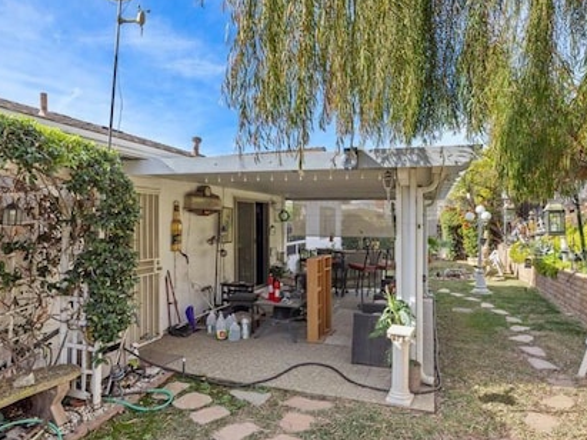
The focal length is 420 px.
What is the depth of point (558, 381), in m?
4.760
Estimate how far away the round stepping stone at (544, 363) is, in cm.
533.6
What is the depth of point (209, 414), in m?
3.957
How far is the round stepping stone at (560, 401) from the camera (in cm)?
421.9
